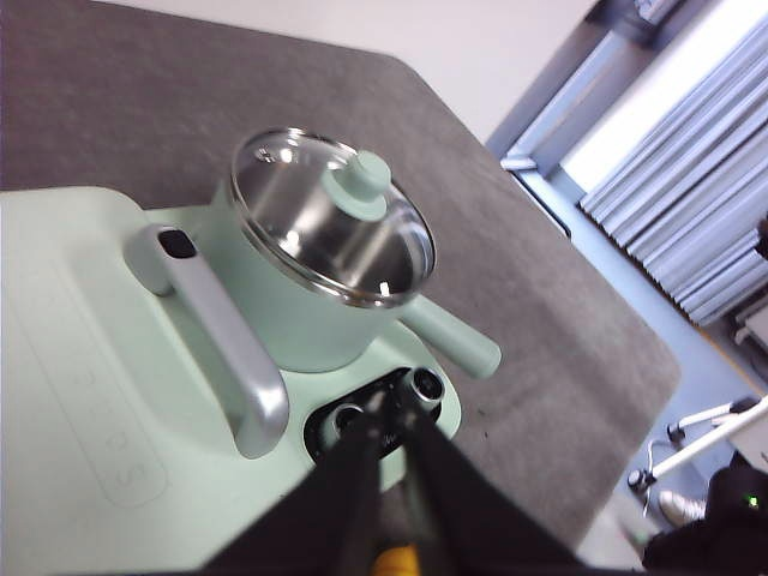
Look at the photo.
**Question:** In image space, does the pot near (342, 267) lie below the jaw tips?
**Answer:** no

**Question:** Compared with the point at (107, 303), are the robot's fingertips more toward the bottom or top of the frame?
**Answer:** bottom

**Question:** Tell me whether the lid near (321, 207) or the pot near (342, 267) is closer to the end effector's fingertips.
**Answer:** pot

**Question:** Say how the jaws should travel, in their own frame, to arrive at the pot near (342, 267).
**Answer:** left by 3.2 cm, down by 3.3 cm, forward by 21.0 cm

